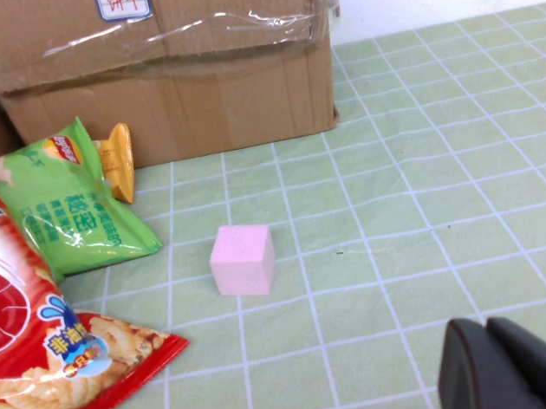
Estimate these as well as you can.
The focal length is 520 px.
In camera coordinates, the pink cube seen at (243, 259) has a depth of 351 millimeters.
Seen from the camera, the spot at (475, 179) lies further off than the spot at (510, 275) by about 78 millimeters.
The camera is separated from the spot at (189, 46) by 431 millimeters.
The vector from the spot at (252, 340) to the pink cube seen at (243, 259) has a length of 54 millimeters.
Out of the spot at (470, 126) and the spot at (252, 340), the one further from the camera is the spot at (470, 126).
The actual distance between the spot at (510, 275) and the spot at (189, 46) is close to 297 millimeters.
